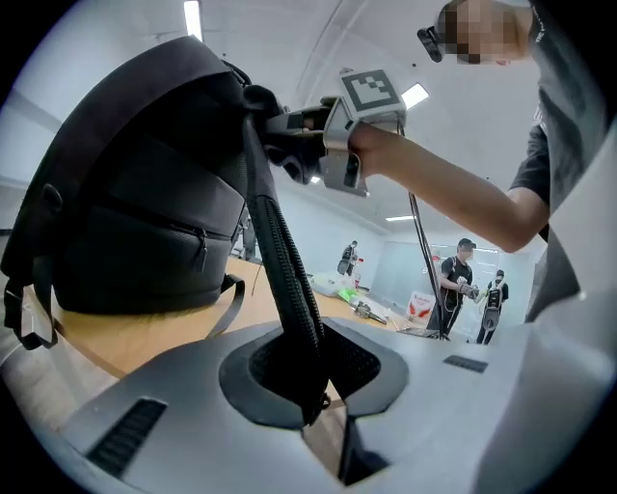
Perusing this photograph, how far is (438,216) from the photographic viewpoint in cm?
406.9

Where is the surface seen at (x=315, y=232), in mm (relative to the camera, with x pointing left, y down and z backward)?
(-233, -506, -5044)

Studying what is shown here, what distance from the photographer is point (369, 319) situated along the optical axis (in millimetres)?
489

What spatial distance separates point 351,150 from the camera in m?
0.160

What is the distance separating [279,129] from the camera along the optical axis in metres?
0.164

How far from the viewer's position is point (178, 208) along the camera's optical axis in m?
0.148

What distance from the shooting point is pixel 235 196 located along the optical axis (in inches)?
9.46

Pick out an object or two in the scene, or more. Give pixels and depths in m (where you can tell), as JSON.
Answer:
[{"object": "backpack", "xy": [146, 212]}, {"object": "black padded strap", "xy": [283, 275], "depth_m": 0.079}]

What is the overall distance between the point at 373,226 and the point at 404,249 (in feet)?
5.039

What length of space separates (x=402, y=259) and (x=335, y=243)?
2.617 metres

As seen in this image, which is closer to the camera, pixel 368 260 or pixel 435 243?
pixel 435 243

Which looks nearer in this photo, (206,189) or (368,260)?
(206,189)

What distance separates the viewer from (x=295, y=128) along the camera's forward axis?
0.511 ft

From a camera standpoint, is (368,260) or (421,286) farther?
(368,260)

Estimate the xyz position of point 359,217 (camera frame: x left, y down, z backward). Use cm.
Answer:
(-196.1, -113.8, -548.8)

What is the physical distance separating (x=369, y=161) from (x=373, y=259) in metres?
6.319

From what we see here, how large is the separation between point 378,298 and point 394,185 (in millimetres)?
4111

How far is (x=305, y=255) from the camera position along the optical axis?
4.945 metres
